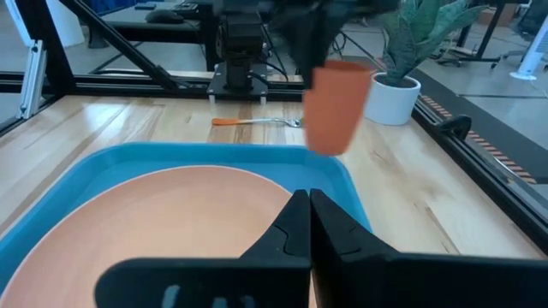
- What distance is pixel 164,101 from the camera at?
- approximately 0.575 m
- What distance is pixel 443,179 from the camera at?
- approximately 0.406 m
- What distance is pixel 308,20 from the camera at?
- approximately 0.265 m
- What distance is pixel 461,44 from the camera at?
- approximately 4.532 m
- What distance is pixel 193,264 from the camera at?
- approximately 0.035 m
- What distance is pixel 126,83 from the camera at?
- approximately 0.599 m
